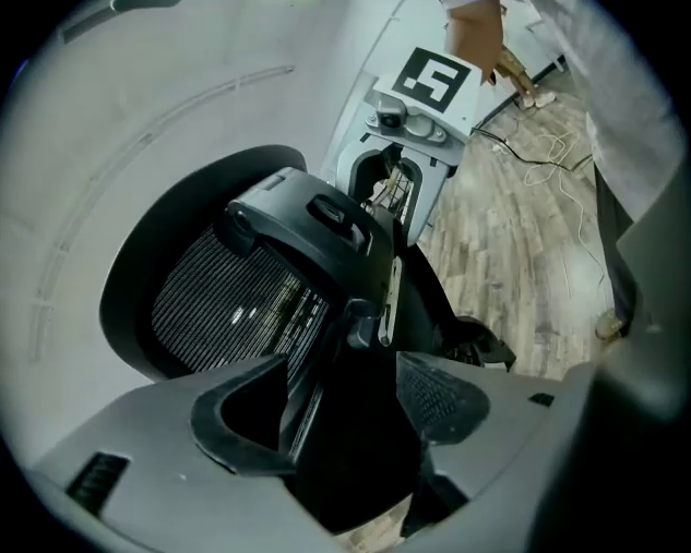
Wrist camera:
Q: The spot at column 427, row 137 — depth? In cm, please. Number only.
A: 11.7
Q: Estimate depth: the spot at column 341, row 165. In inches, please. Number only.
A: 6.3
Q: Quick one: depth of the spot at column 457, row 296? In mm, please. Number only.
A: 1492
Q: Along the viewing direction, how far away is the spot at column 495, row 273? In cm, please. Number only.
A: 120.7
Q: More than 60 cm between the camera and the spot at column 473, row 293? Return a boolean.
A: True
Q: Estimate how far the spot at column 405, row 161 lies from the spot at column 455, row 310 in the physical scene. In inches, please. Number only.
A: 67.2
